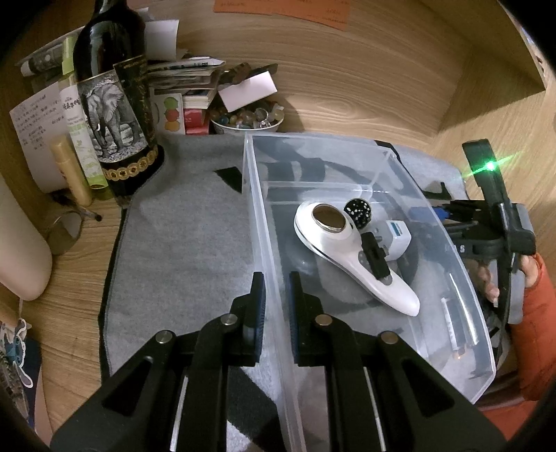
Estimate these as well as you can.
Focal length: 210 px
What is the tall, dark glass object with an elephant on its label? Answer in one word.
Bottle

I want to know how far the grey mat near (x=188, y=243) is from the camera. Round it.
About 18 cm

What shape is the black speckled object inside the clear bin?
Round, like a ball

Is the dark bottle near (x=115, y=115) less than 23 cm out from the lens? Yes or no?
Yes

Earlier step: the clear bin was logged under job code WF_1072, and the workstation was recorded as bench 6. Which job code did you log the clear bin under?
The clear bin was logged under job code WF_1072.

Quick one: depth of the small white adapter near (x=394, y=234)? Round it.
About 18 cm

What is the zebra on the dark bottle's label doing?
The animal on the dark bottle's label is an elephant, not a zebra.

